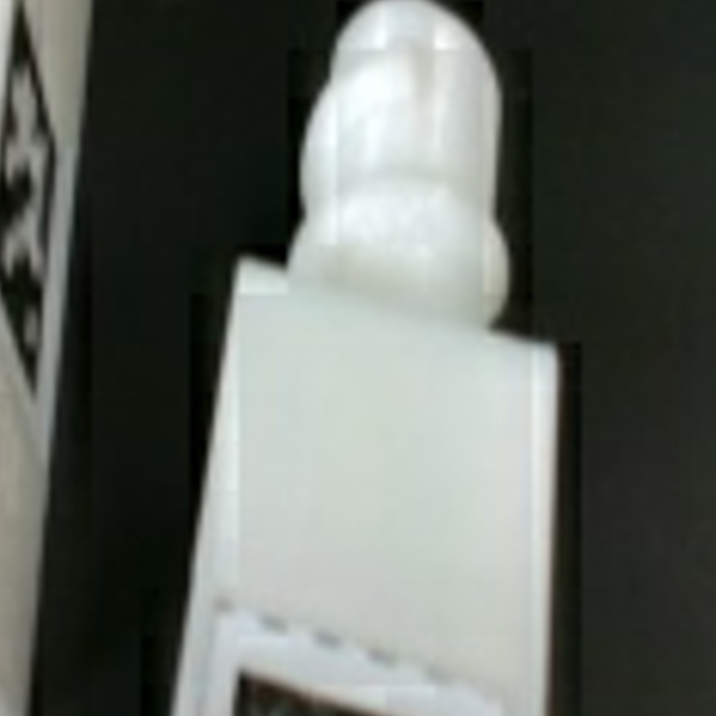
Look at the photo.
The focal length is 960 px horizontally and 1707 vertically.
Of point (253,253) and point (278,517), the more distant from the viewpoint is point (253,253).
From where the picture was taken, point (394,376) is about 9 cm away.
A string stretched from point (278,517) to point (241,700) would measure 1 cm.
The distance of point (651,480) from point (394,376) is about 5 cm.
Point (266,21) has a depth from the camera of 14 cm.
